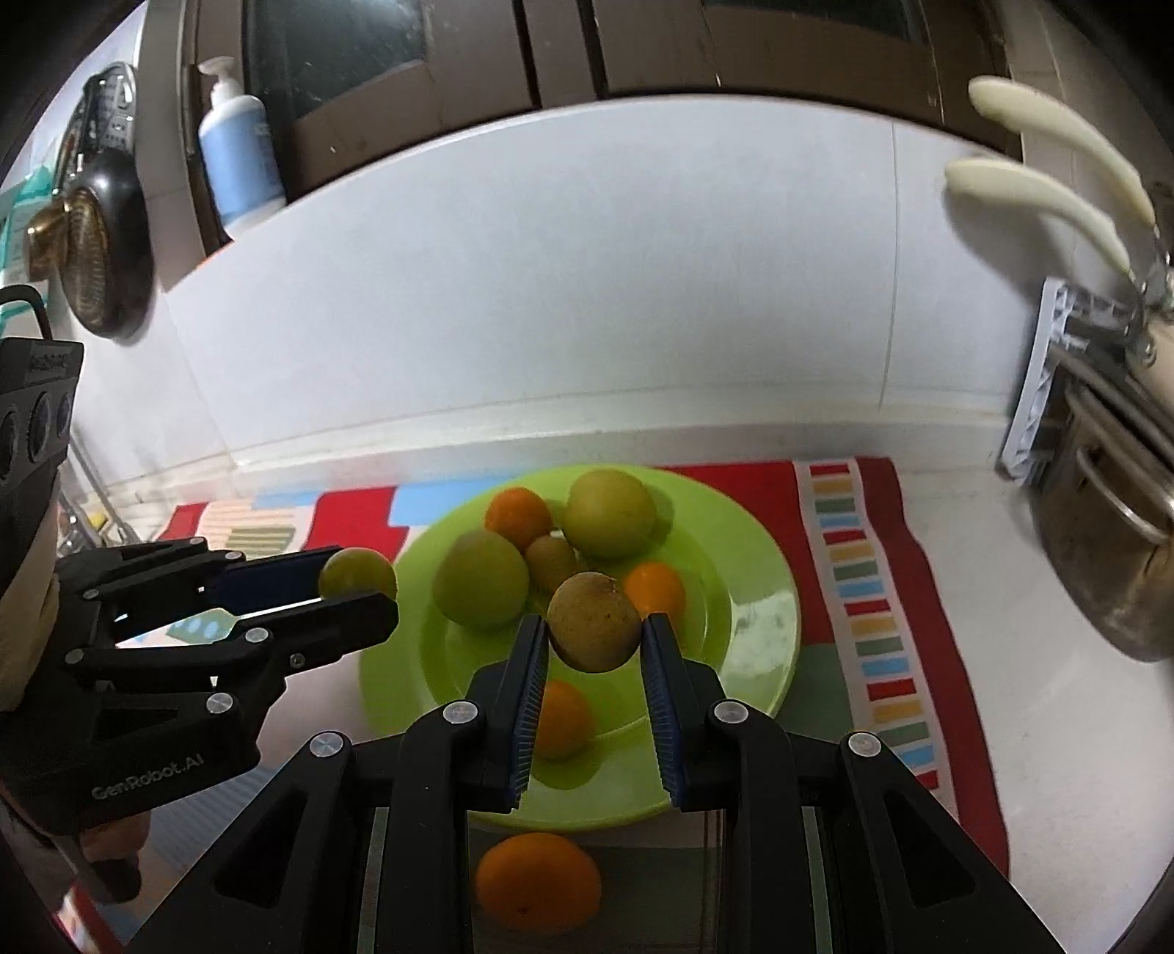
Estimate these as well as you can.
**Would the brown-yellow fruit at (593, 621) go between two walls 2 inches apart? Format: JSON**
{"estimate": true}

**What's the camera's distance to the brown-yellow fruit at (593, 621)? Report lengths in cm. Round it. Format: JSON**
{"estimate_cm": 11}

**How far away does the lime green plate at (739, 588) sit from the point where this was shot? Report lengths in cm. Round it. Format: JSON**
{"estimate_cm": 21}

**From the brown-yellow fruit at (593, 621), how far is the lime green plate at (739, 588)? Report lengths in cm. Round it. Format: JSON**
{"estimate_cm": 12}

